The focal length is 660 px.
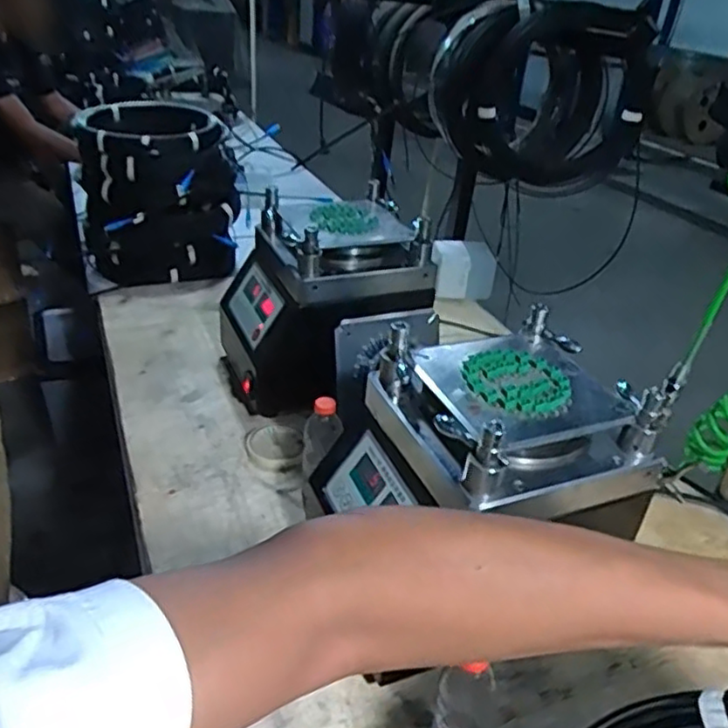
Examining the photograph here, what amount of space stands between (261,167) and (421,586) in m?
2.133

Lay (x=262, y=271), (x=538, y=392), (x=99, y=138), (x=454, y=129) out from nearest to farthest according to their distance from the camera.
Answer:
(x=538, y=392), (x=262, y=271), (x=99, y=138), (x=454, y=129)

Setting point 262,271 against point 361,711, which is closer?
point 361,711

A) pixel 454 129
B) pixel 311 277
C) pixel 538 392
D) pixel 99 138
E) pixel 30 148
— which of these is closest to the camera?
pixel 538 392

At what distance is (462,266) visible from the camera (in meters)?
1.390

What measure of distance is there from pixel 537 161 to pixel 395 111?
344mm

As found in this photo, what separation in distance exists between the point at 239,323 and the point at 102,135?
0.511m

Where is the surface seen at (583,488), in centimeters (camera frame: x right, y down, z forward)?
(19.5, 11.1, 58.8)

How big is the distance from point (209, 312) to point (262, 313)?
1.021 ft

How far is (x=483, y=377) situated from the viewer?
646mm

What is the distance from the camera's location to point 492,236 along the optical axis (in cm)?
189.0

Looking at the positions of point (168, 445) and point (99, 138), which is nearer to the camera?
point (168, 445)

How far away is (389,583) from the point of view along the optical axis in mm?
284

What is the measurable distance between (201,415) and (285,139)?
1565 mm

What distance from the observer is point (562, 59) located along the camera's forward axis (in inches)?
52.43

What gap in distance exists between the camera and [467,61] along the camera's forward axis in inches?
49.34

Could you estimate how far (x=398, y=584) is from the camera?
0.285 meters

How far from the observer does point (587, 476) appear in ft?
1.939

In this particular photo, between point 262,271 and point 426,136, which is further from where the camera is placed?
point 426,136

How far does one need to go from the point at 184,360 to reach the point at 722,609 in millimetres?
934

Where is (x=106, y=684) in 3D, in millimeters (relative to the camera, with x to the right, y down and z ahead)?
(-85, 105, 217)

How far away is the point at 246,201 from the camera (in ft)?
4.625

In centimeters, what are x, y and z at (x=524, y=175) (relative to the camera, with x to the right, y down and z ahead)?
(36.4, -42.8, 150.6)
